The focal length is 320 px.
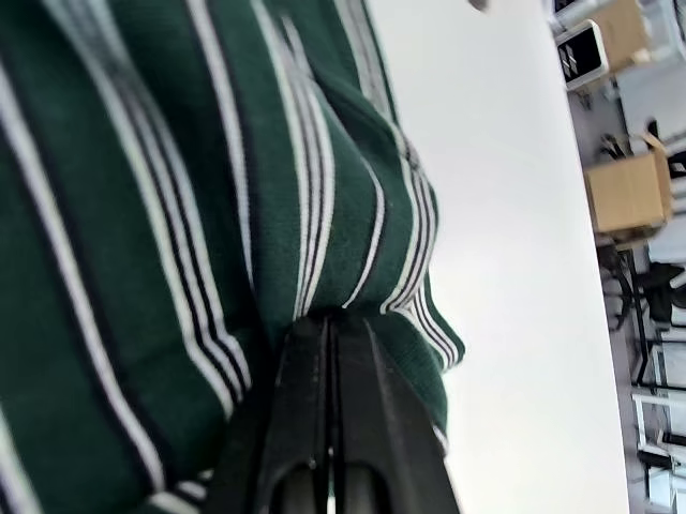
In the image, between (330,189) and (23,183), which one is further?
(330,189)

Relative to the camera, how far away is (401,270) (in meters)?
0.110

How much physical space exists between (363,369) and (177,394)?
0.041 meters

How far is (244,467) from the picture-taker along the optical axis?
0.055 meters

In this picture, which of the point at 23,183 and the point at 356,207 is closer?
the point at 23,183

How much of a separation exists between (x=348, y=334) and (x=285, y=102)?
5.4 cm

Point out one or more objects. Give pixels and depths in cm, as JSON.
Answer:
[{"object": "cloth", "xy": [162, 213], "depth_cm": 7.0}]

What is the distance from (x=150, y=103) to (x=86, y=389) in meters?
0.059

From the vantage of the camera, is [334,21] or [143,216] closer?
[143,216]

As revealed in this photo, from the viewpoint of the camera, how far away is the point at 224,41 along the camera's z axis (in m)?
0.067

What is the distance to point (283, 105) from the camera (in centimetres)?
7.2

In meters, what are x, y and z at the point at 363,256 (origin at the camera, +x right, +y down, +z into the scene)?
(0.007, -0.007, 0.095)

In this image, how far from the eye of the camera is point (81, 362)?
0.207 feet

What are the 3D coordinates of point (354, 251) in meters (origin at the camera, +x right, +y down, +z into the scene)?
(0.004, -0.008, 0.092)

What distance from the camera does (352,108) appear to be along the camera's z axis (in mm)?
105

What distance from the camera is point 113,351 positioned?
0.066 metres

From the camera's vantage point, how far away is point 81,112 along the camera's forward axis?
0.204 feet

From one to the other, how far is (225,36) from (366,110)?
0.054 m
